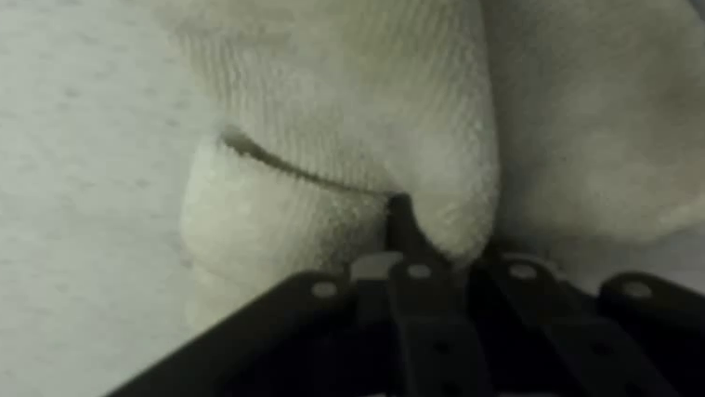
1. please estimate depth for pixel column 157, row 96
A rough figure will do. Reply in plain English.
Looks like 17 cm.
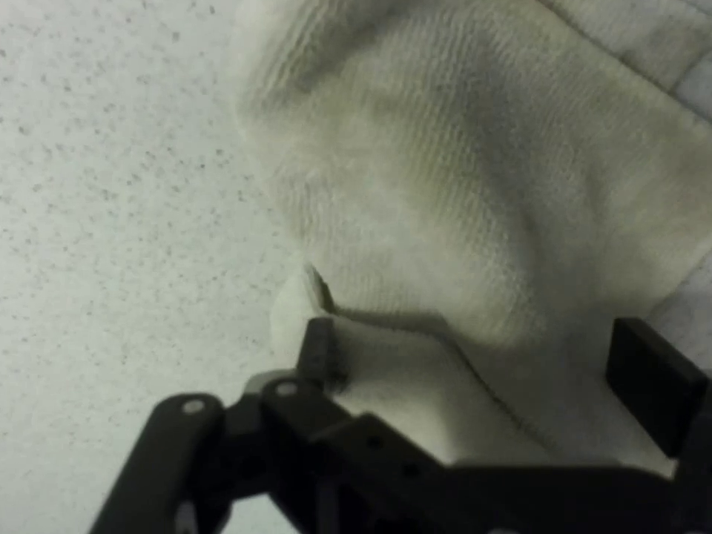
2. please estimate depth for pixel column 14, row 231
A rough figure will do. Reply in plain English.
Looks like 21 cm.
